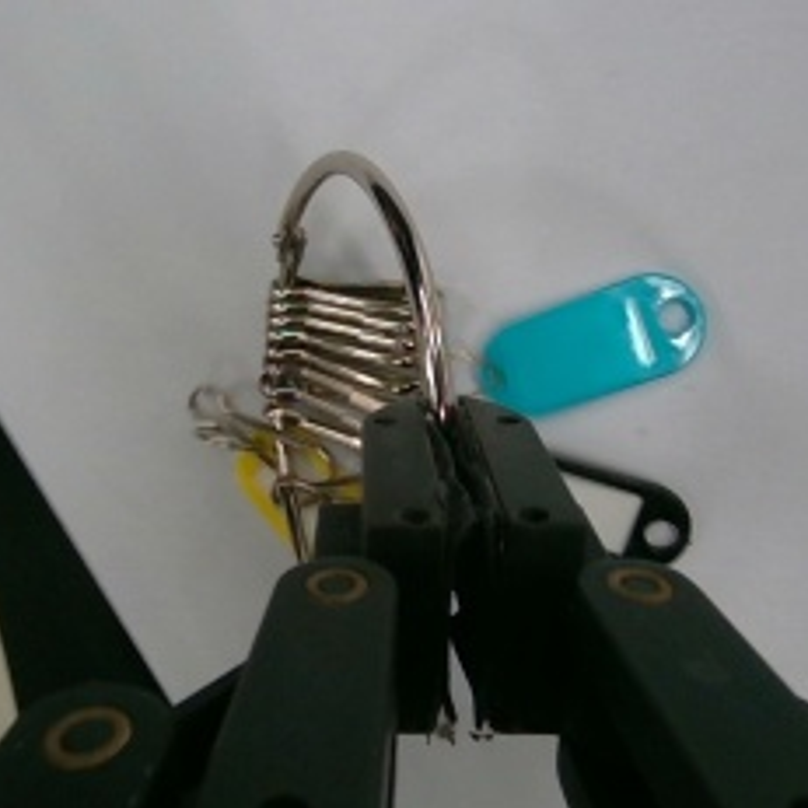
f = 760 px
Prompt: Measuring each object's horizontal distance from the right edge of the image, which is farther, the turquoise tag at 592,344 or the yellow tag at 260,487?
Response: The yellow tag.

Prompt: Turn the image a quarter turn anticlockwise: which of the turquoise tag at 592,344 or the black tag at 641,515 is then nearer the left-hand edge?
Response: The turquoise tag.

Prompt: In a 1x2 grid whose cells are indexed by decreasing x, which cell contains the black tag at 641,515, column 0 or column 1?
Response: Column 0.

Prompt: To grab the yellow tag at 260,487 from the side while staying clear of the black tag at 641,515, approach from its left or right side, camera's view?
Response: Left.

